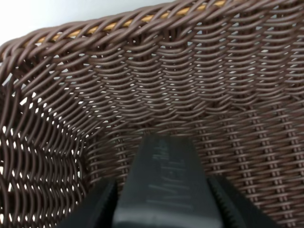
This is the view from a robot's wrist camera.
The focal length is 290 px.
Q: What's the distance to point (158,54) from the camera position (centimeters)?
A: approximately 17.8 cm
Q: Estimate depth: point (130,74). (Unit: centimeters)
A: approximately 19.0 cm
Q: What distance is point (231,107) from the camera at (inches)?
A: approximately 9.0 in
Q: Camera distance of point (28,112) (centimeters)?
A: approximately 18.0 cm
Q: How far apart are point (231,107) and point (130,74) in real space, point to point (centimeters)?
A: approximately 8.8 cm
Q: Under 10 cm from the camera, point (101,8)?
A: no
